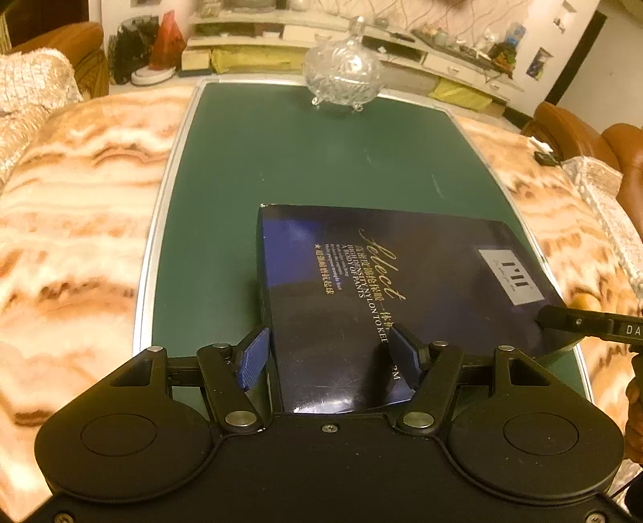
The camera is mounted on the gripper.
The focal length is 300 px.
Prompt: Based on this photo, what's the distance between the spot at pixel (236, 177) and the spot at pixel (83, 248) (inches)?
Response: The distance is about 8.8 inches.

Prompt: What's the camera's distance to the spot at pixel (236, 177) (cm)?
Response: It's 37.1 centimetres away.

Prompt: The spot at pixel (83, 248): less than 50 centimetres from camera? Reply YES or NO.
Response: YES

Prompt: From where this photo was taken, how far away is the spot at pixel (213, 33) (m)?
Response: Maybe 1.315 metres.

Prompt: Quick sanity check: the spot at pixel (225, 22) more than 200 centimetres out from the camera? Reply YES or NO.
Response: NO

